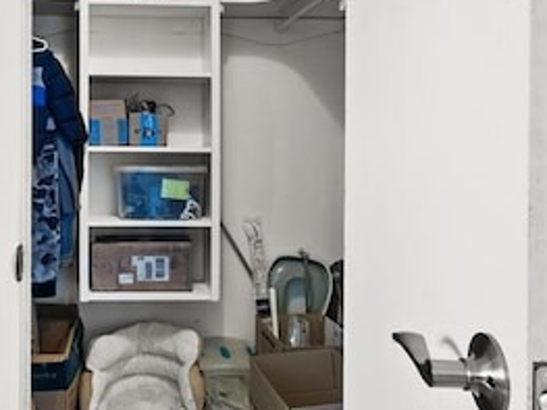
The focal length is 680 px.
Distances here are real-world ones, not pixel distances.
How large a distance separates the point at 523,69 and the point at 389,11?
404mm

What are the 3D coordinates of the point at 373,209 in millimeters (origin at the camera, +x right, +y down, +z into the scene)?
(149, 5, 1113)

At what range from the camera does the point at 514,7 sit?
67 cm

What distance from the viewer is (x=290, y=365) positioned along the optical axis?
95.6 inches

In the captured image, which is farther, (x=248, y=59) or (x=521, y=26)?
(x=248, y=59)

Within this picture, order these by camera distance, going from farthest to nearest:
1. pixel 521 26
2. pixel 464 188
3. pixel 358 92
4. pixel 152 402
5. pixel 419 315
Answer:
1. pixel 152 402
2. pixel 358 92
3. pixel 419 315
4. pixel 464 188
5. pixel 521 26

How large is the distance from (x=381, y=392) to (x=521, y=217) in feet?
1.66

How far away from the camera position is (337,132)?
3296 mm

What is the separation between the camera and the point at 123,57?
297cm

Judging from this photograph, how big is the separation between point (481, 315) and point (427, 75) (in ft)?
1.01

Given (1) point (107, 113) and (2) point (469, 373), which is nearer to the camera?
(2) point (469, 373)

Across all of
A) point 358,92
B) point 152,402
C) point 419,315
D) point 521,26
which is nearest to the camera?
point 521,26

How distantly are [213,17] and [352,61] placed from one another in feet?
5.61

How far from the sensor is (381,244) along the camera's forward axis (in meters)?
1.07

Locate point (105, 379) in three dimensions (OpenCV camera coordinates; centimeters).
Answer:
(-70, 72, 276)

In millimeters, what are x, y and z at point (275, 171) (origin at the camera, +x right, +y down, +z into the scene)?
(-2, -159, 3230)

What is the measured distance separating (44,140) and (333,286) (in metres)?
1.51

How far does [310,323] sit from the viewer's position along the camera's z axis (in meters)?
2.97

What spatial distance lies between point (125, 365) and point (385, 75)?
220 centimetres

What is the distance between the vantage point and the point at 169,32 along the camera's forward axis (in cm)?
303

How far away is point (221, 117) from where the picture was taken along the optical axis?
3.14m

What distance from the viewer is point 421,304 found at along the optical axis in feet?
3.03

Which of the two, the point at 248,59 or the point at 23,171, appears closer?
the point at 23,171
